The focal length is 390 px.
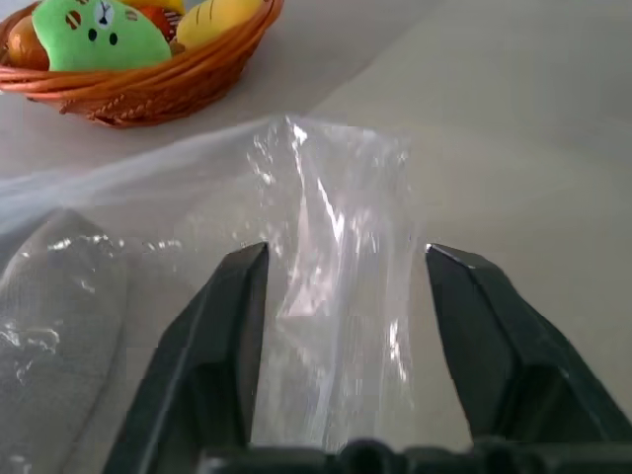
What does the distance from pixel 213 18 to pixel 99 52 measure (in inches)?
3.75

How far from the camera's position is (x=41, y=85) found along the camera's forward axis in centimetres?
27.5

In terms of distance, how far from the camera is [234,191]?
254 mm

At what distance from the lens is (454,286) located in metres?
0.083

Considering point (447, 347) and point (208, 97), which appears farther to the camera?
point (208, 97)

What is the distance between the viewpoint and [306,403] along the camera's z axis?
0.533 feet

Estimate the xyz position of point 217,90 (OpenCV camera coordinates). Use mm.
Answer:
(-82, -124, 326)

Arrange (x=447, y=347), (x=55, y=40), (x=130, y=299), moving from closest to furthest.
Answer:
(x=447, y=347), (x=130, y=299), (x=55, y=40)

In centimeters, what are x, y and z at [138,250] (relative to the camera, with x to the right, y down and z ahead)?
(-10.3, 0.7, 22.6)

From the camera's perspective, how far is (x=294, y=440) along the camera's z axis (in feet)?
0.502

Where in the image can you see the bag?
(336, 197)

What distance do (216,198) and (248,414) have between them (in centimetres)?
19.6

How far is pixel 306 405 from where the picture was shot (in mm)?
162

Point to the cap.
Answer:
[49,297]

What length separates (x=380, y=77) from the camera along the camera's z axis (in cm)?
32.6

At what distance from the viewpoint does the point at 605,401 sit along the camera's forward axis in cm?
6.1

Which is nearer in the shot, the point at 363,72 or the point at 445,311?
the point at 445,311

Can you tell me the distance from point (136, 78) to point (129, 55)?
0.038 metres

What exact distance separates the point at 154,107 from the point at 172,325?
11.20 inches
